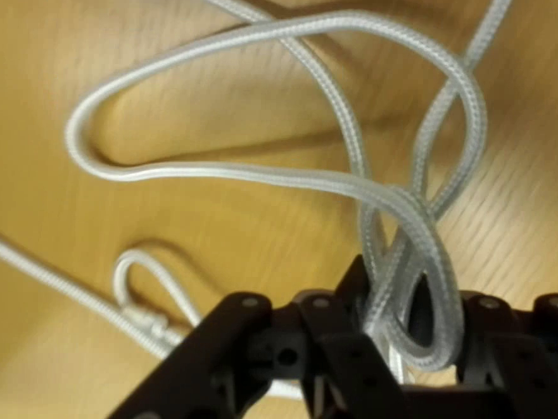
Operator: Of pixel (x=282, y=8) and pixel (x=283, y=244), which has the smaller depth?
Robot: Pixel (x=282, y=8)
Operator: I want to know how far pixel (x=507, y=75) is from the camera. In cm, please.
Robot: Approximately 17.2 cm
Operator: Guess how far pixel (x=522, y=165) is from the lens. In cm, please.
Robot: Approximately 18.7 cm
